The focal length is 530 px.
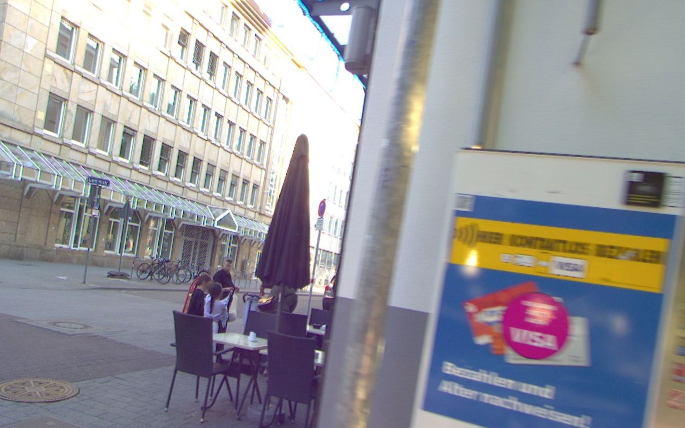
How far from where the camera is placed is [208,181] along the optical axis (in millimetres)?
32364

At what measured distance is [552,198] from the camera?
1.74 meters

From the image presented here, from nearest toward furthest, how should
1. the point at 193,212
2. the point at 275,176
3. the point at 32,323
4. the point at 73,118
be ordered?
the point at 32,323, the point at 73,118, the point at 193,212, the point at 275,176

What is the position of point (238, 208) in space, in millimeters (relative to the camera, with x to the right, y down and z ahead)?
(-7062, -398, 35140)

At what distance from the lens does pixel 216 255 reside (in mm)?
33056

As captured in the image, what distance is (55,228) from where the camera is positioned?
2108cm

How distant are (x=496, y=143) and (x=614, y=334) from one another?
0.87m

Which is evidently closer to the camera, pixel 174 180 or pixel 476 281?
pixel 476 281

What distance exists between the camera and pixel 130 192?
2367 centimetres

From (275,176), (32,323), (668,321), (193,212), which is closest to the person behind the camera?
(668,321)

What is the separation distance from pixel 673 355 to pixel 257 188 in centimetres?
3692

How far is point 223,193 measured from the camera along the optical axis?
110 feet

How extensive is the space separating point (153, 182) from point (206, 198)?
5094 mm

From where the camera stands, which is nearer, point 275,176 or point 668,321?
point 668,321

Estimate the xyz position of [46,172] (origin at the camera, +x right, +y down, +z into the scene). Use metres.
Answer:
(-11.14, -1.52, 18.81)

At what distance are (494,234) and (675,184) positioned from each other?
0.51m

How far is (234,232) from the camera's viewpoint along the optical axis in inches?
1248

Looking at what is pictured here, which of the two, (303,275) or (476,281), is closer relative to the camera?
(476,281)

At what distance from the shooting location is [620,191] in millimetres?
1711

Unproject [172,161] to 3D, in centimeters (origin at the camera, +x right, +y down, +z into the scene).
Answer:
(-929, -279, 2821)

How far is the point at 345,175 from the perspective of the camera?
2151 inches

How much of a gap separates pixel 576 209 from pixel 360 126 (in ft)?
3.36

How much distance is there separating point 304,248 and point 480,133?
310 cm
